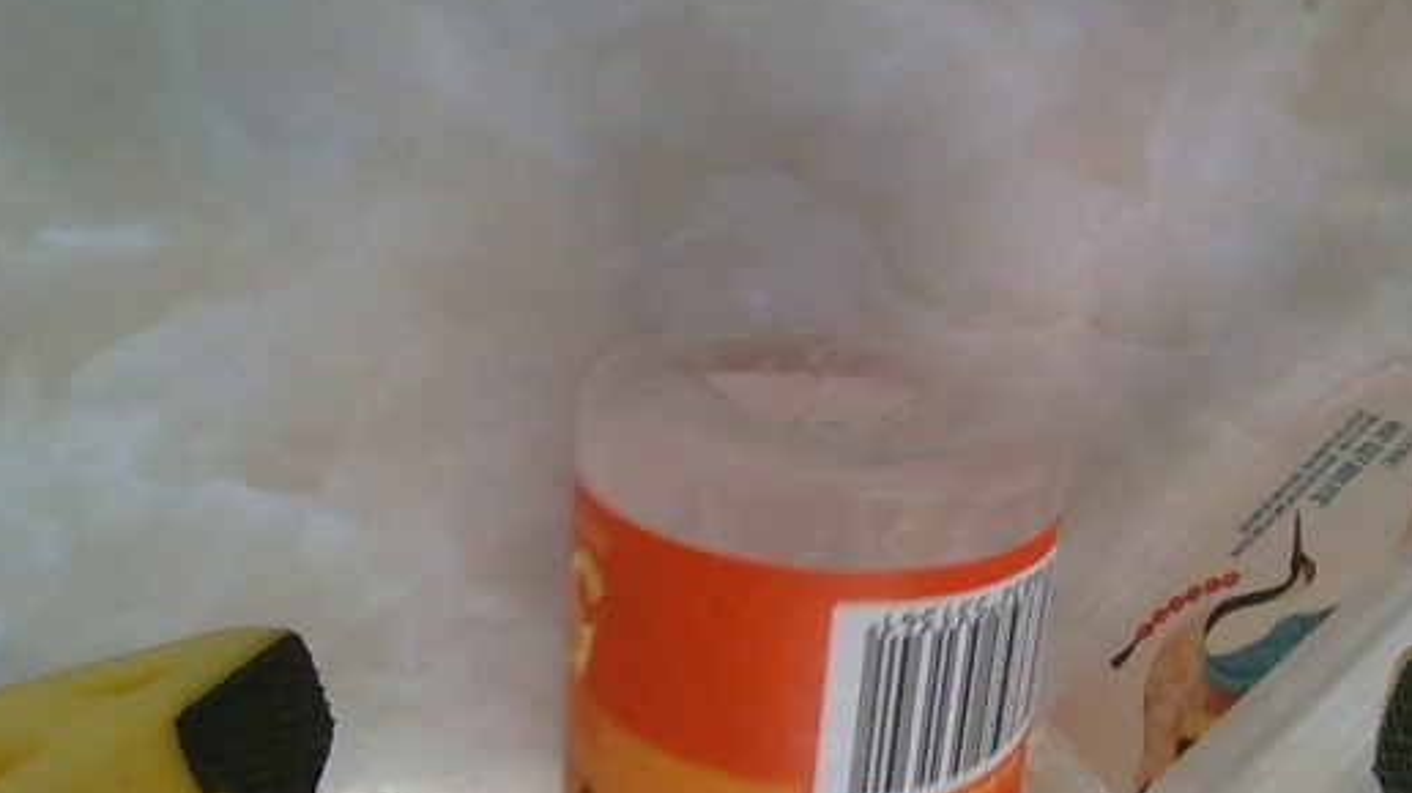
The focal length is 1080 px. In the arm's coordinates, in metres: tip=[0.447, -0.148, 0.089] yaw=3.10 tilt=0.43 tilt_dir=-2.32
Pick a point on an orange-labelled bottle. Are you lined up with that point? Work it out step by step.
Orange-labelled bottle: pixel (808, 731)
Spot straight below the gripper: (818, 639)
Gap right in the picture ≈ -0.001 m
Gap up in the picture ≈ -0.010 m
Picture right, in the arm's axes = (cos(yaw), sin(yaw)) = (cos(3.10), sin(3.10)) = (-0.999, 0.042)
Picture up, in the arm's axes = (-sin(yaw), cos(yaw)) = (-0.042, -0.999)
Move = gap right × picture right + gap up × picture up = -0.001 × (-0.999, 0.042) + (-0.010) × (-0.042, -0.999) = (0.001, 0.010) m
New position = tip + move = (0.447, -0.148) + (0.001, 0.010) = (0.448, -0.138) m
Length of the move = √(0.001² + 0.010²) = 0.010 m
Lined up (within 0.02 m)? 0.010 < 0.02, so yes
